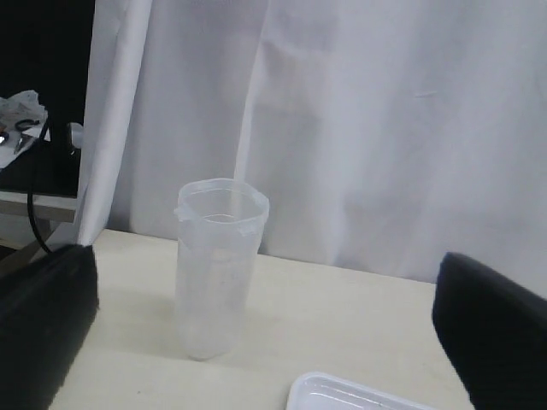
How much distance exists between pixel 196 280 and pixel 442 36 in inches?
14.05

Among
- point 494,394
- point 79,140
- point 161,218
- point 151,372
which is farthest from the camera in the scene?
point 79,140

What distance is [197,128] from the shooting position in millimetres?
511

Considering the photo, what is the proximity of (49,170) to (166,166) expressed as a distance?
273 millimetres

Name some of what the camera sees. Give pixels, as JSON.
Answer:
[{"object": "translucent beaker", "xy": [218, 266]}]

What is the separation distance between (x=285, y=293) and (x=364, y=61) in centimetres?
29.7

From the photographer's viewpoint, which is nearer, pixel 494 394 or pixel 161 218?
pixel 494 394

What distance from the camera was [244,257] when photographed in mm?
366

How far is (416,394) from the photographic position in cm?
43.4

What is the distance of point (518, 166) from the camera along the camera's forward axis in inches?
20.41

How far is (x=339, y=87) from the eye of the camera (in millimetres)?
478

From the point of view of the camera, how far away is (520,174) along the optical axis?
524 mm

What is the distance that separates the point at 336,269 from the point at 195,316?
260 mm

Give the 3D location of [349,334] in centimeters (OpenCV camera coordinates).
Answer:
(9.0, 17.3, 49.3)

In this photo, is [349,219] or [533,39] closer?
[533,39]

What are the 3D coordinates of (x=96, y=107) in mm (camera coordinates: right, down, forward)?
(-201, -90, 484)

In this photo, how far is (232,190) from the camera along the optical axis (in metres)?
0.422

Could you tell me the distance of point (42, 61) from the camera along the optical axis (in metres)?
0.584
